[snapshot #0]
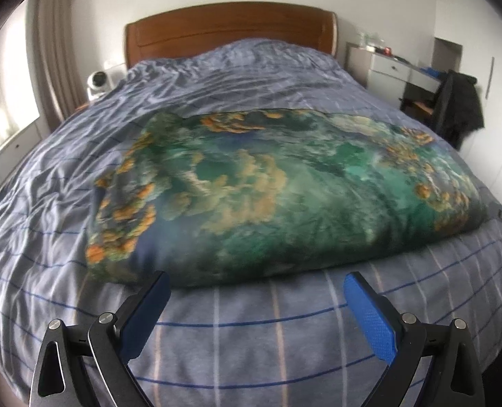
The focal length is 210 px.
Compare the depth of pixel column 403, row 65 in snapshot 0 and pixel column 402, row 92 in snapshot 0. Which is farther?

pixel column 402, row 92 in snapshot 0

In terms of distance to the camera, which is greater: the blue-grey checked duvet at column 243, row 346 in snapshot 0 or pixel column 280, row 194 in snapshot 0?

pixel column 280, row 194 in snapshot 0

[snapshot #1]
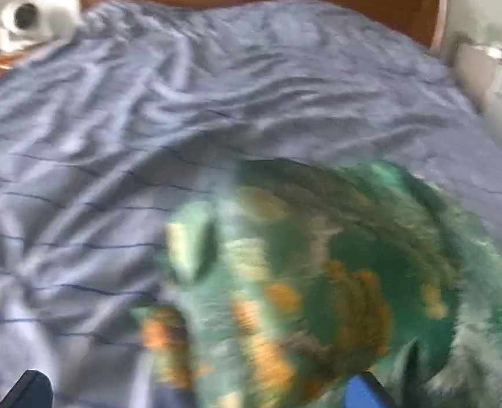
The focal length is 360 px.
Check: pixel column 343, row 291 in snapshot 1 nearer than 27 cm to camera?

yes

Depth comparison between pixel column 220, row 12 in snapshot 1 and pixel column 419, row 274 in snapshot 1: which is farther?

pixel column 220, row 12 in snapshot 1

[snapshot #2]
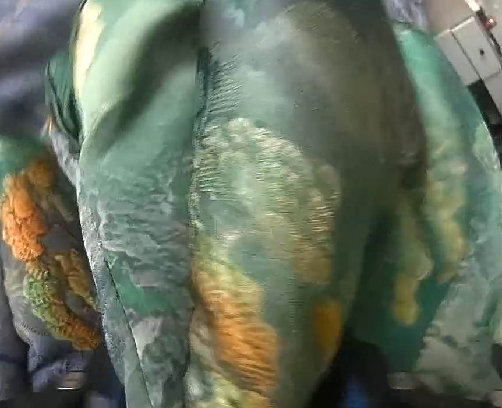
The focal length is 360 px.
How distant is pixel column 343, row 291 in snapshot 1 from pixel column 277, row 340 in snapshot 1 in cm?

3.7 cm

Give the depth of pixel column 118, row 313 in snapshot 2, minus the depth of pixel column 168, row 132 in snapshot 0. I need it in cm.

-20.2 cm

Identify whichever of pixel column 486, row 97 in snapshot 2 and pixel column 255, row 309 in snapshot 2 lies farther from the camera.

pixel column 486, row 97 in snapshot 2

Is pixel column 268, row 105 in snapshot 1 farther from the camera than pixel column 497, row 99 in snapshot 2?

no

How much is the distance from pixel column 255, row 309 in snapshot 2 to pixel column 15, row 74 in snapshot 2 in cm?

14.4 cm

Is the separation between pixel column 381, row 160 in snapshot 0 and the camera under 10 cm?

no

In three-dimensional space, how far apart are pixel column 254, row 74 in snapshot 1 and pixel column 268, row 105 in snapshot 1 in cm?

26.1 cm

